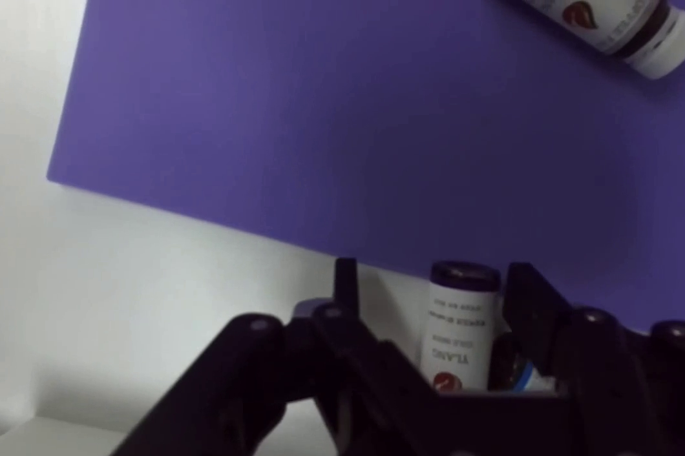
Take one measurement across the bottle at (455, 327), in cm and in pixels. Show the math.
Actual span ~ 2.3 cm
Edge pixels: (424, 323), (493, 332)
Span in pixels = sqrt((493 - 424)**2 + (332 - 323)**2) = 70 px
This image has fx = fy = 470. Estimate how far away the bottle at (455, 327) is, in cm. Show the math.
Depth = focal length * actual span / span in pixels = 470 * 2.3 / 70 = 15.4 cm
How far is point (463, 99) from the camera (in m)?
0.18
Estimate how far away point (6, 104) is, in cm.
16.7
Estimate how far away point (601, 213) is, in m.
0.18
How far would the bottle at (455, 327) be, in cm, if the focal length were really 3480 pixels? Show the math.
Depth = focal length * actual span / span in pixels = 3480 * 2.3 / 70 = 114.3 cm
